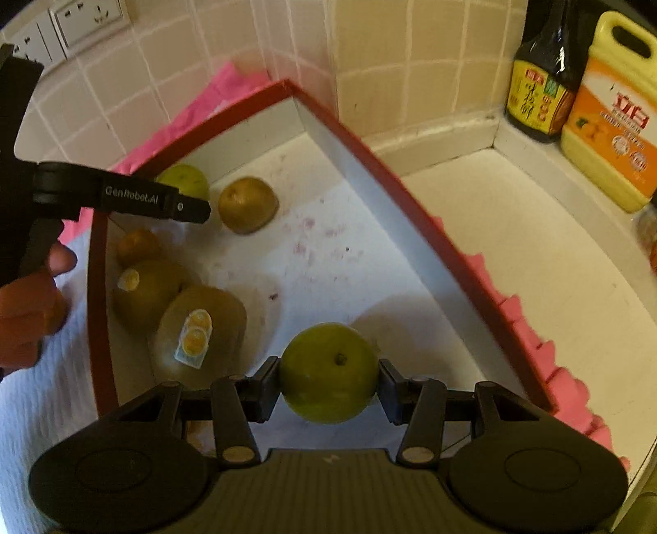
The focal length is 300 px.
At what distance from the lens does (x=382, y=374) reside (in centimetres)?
11.3

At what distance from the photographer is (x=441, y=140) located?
31.3 centimetres

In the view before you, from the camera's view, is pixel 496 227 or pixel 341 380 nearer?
pixel 341 380

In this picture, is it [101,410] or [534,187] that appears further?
[534,187]

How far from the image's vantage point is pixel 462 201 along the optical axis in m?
0.308

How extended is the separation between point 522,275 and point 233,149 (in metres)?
0.305

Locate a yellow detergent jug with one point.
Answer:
[612, 111]

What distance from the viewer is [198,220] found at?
202mm

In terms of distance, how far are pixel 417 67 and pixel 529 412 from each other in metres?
0.297

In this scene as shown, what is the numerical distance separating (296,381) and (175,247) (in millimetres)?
201

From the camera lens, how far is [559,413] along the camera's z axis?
0.149m

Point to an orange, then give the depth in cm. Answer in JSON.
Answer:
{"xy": [138, 245], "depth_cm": 22.5}

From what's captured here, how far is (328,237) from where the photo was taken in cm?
22.3

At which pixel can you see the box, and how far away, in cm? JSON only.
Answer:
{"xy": [370, 160], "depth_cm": 17.2}

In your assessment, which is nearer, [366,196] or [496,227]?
[366,196]

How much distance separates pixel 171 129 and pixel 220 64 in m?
0.108

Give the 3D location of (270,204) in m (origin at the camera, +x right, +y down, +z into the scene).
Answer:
(-0.044, -0.063, 0.225)

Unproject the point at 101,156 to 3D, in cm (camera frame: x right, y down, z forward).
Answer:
(-30.6, -17.7, 29.9)

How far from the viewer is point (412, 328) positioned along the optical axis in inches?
7.27

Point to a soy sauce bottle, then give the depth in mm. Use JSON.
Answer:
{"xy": [542, 74], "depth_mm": 218}

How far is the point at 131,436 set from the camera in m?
0.051
